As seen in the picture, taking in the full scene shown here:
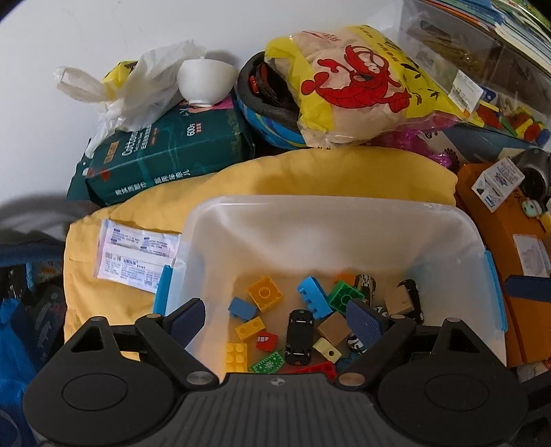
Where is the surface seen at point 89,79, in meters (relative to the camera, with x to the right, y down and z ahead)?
(-0.203, -0.179, 0.181)

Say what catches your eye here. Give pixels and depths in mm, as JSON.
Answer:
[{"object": "yellow cushion", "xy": [276, 175], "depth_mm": 325}]

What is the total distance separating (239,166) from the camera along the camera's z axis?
334 mm

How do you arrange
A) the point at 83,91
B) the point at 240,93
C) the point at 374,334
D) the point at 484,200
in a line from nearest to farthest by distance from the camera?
the point at 374,334 < the point at 83,91 < the point at 484,200 < the point at 240,93

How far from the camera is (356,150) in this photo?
316 mm

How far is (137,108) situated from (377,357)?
0.41 m

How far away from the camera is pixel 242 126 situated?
34.9cm

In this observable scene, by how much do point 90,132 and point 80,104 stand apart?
0.08 m

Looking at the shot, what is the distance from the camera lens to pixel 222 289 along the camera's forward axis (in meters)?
0.26

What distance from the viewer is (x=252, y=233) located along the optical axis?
24.6 cm

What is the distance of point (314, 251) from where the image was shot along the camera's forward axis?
273 millimetres

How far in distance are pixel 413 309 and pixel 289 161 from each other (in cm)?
24.9

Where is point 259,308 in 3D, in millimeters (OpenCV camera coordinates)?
(-18, 77, 297)

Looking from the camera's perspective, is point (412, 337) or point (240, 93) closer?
point (412, 337)

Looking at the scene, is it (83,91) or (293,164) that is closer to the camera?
(83,91)

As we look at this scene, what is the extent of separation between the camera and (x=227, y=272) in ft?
0.88

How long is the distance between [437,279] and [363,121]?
0.20 m

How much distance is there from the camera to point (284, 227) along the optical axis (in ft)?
0.78
